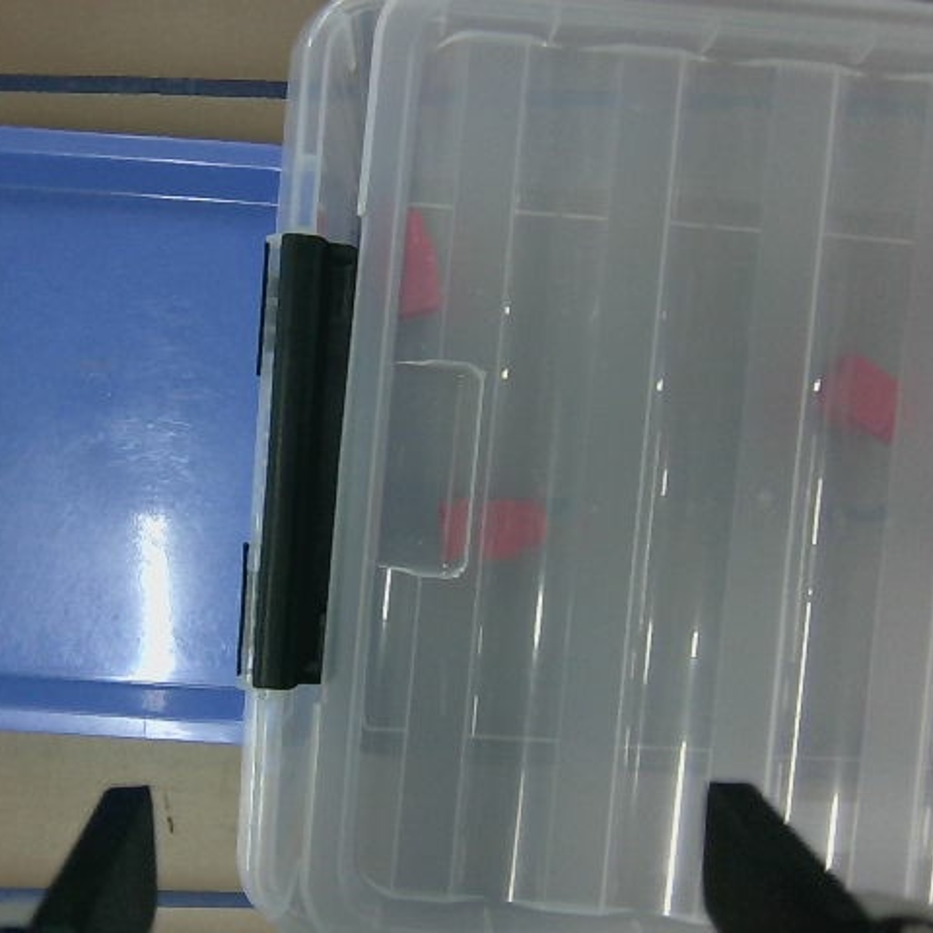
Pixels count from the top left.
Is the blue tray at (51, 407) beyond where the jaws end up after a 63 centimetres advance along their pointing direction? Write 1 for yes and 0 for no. 0
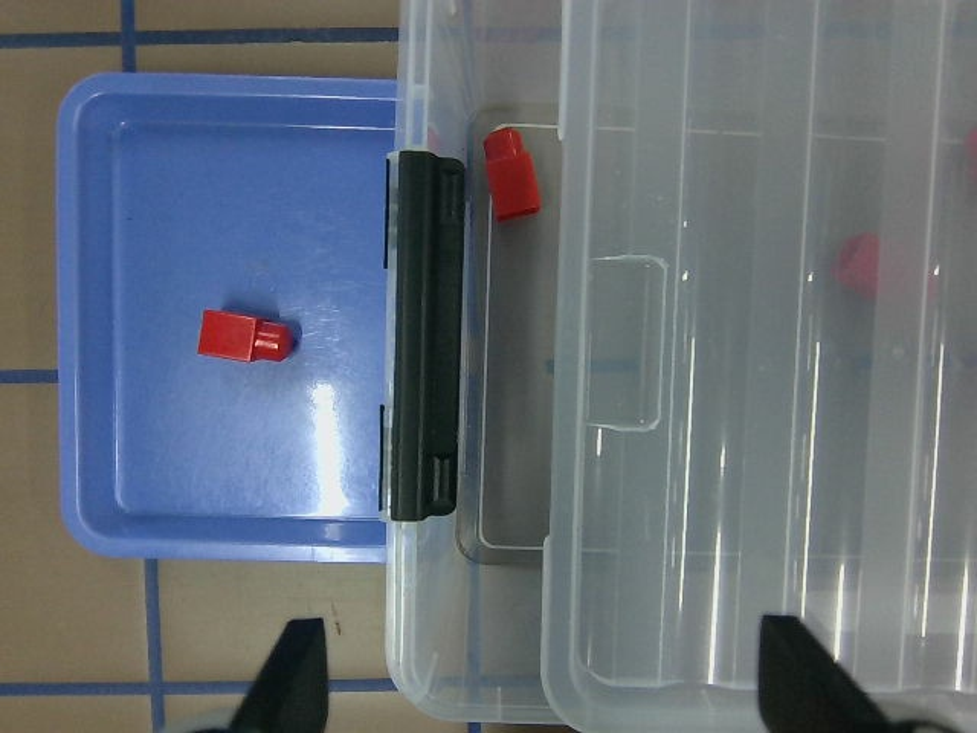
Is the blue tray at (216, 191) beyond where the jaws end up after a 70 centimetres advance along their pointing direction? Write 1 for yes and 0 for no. 0
